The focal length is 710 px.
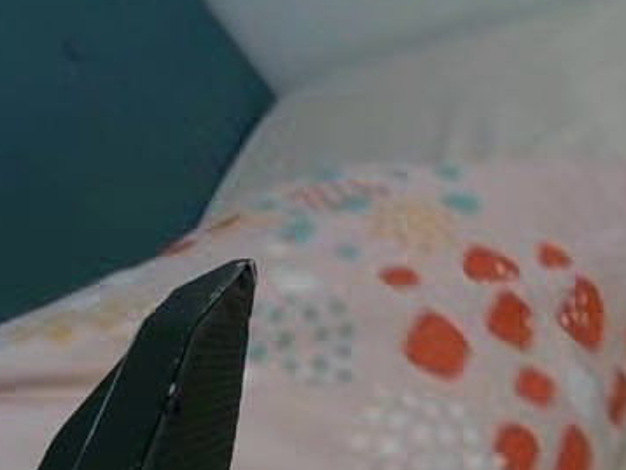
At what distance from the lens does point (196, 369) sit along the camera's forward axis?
0.292 ft

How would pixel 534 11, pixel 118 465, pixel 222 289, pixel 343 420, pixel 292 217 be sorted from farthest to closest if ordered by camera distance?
pixel 534 11 → pixel 292 217 → pixel 343 420 → pixel 222 289 → pixel 118 465

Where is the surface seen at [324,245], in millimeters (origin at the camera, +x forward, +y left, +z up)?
(404, -7, -5)

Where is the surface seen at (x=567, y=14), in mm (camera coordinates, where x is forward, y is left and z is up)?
(801, -302, 263)

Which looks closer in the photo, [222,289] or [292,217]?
[222,289]

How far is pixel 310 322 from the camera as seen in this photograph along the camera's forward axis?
358 millimetres

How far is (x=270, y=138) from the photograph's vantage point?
3.248 ft

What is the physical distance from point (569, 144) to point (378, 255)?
34.2 centimetres

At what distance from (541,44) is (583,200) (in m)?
0.375

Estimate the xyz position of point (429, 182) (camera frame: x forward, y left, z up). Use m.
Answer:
(0.474, -0.079, 0.036)

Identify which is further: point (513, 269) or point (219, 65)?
point (219, 65)

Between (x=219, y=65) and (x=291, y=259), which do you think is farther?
(x=219, y=65)

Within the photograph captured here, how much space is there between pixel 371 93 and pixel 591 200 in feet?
1.564

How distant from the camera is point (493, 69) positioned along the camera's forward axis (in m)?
0.805

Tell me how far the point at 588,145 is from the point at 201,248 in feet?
1.297

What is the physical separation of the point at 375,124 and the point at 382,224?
0.457 meters

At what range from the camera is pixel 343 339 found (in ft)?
1.149

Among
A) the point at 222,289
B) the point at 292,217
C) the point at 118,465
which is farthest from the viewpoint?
the point at 292,217

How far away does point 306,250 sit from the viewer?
40.2 centimetres

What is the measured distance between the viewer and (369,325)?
356 millimetres

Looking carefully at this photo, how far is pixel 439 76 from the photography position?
85.5cm

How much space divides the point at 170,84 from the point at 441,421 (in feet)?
2.408

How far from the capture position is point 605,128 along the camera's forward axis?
24.94 inches
